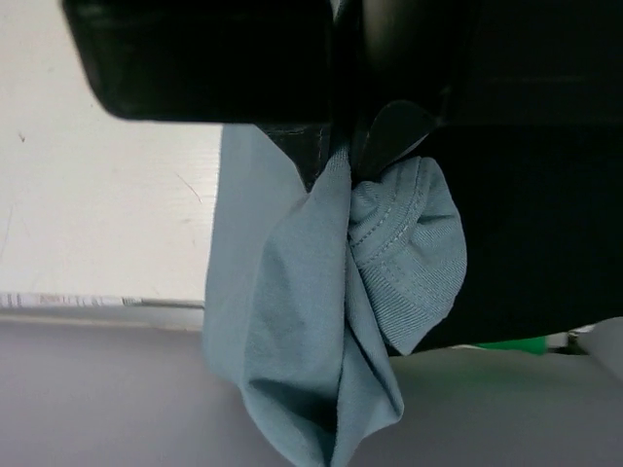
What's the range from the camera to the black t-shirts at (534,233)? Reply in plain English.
As far as I can tell, the black t-shirts at (534,233) is 25.1 cm from the camera.

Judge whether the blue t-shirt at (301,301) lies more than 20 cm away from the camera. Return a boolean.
False

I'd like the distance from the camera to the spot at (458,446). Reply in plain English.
The z-distance from the camera to the spot at (458,446) is 22.8 cm.

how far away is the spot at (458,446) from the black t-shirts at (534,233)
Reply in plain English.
The distance separating the black t-shirts at (534,233) and the spot at (458,446) is roughly 14.3 cm.

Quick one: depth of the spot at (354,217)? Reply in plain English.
The depth at the spot at (354,217) is 12.9 cm.

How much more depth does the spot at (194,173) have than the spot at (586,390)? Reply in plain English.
The camera's distance to the spot at (194,173) is greater than its distance to the spot at (586,390) by 8.5 cm.

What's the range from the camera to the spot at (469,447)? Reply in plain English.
Along the camera's viewing axis, the spot at (469,447) is 22.8 cm out.

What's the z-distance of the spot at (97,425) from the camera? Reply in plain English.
The spot at (97,425) appears at a camera distance of 25.1 cm.

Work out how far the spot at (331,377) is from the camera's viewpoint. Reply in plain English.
Looking through the camera, the spot at (331,377) is about 13.6 cm away.

